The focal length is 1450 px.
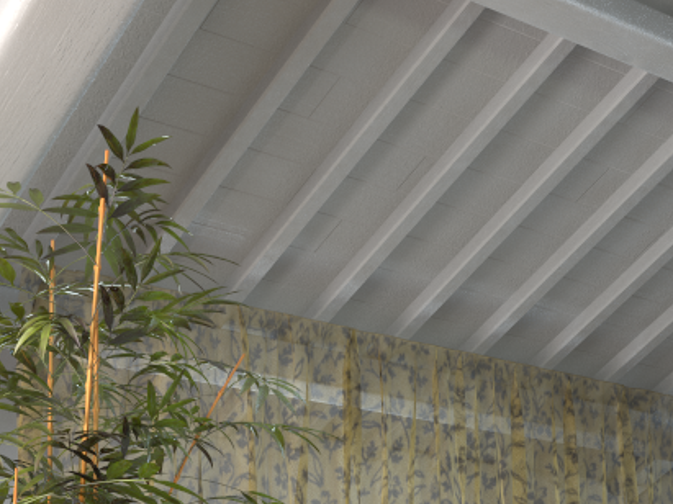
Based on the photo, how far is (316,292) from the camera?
5915 millimetres

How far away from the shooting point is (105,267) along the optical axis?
18.0 ft

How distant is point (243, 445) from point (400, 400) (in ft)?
4.00

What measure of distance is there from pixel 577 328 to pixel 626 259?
1.40 feet

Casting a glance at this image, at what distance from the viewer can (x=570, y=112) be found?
5449mm

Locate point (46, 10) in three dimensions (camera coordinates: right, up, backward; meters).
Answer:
(-0.74, 0.61, -3.77)

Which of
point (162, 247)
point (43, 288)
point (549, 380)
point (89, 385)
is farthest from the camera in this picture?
point (43, 288)

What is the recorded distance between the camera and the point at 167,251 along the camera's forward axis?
5.39 m

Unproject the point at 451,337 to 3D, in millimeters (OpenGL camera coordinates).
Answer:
(508, -382, -6410)

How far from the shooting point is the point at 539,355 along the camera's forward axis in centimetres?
668

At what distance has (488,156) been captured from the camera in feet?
18.1

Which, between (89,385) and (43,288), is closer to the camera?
(89,385)

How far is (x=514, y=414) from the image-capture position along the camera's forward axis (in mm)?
15795

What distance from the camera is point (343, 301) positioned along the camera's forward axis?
5898 millimetres

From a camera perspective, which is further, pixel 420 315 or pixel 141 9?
pixel 420 315

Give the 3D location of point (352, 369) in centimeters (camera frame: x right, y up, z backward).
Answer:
(18, -130, -1601)

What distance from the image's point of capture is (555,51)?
16.7ft

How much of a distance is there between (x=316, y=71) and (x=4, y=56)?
138 cm

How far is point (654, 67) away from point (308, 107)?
3.91ft

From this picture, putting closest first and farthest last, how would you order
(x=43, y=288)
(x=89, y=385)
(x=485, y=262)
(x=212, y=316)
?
1. (x=89, y=385)
2. (x=485, y=262)
3. (x=212, y=316)
4. (x=43, y=288)

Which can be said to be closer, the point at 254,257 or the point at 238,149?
the point at 238,149

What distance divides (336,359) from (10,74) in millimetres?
7143

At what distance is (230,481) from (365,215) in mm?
5370
